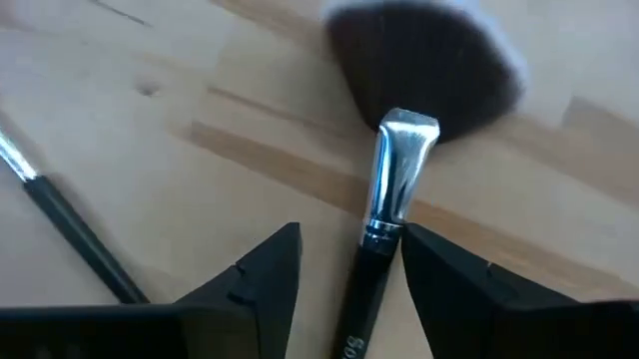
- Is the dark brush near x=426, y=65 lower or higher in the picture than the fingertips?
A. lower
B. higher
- B
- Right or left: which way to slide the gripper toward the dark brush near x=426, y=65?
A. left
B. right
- B
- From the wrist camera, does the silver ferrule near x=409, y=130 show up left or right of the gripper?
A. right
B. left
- A
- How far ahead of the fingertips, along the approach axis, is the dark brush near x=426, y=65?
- 7 millimeters
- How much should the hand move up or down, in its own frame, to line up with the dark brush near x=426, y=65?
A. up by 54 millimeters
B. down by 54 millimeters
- A
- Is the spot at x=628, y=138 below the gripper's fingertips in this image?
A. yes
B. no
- B
